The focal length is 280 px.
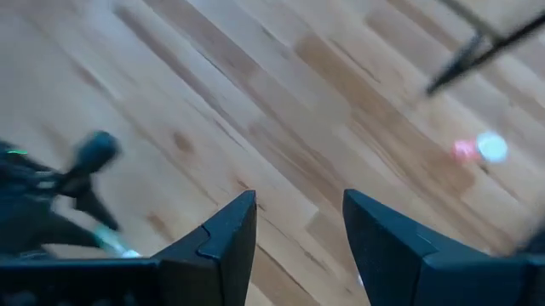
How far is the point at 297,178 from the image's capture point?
0.37 metres

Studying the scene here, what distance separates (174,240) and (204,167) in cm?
10.8

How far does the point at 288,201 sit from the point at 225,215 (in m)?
0.29

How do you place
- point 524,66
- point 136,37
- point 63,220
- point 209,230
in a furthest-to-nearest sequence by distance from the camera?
point 136,37, point 524,66, point 63,220, point 209,230

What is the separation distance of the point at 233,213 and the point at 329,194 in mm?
294

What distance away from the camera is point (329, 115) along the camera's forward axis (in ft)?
1.21

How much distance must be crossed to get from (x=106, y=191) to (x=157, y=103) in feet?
0.48

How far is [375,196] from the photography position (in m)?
0.36

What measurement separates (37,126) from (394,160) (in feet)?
1.70

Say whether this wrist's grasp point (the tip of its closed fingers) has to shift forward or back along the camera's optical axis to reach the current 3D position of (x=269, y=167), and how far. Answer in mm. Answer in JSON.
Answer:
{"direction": "forward", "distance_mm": 262}

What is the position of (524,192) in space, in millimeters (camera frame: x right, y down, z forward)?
(306, 49, 339)

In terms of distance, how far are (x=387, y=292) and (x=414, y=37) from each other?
379 millimetres

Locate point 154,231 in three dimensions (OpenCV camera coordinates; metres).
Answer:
(-0.171, 0.109, 0.381)

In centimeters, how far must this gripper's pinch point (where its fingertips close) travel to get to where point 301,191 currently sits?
25.9

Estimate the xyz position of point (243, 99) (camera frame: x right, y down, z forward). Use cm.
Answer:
(-4.8, -7.5, 38.0)

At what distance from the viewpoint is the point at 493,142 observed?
287mm

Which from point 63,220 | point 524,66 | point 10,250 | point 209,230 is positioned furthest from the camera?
point 524,66

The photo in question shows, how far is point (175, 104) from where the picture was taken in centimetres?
38.9

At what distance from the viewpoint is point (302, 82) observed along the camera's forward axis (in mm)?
374

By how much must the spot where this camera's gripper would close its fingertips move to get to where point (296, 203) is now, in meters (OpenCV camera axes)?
(0.014, 0.048, 0.256)

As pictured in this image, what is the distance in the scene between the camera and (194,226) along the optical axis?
0.38 metres

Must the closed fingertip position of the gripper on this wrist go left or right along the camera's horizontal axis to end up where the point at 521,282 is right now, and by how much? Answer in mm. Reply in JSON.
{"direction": "right", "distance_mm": 23}

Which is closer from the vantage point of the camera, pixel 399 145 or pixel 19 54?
pixel 399 145

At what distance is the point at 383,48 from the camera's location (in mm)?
366

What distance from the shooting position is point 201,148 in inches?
15.03

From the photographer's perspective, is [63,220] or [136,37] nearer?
[63,220]

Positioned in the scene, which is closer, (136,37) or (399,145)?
(399,145)
